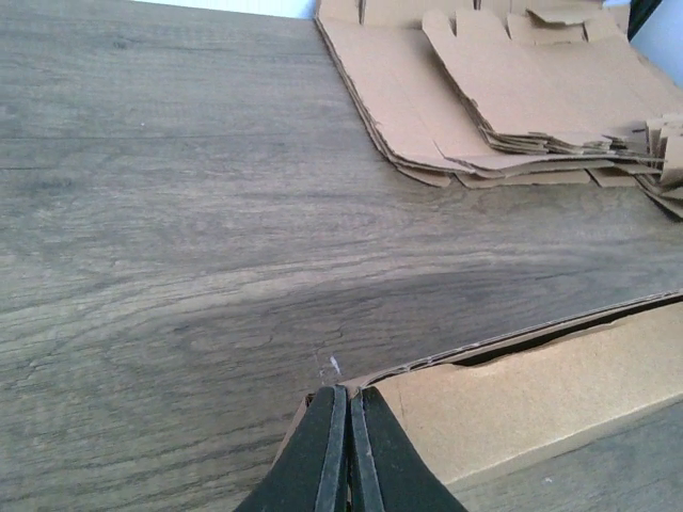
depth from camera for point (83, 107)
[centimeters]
33.6
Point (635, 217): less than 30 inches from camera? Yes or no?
yes
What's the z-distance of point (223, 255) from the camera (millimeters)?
285
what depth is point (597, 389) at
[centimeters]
12.1
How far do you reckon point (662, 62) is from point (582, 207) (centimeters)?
45.7
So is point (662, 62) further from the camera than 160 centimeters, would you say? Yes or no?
no
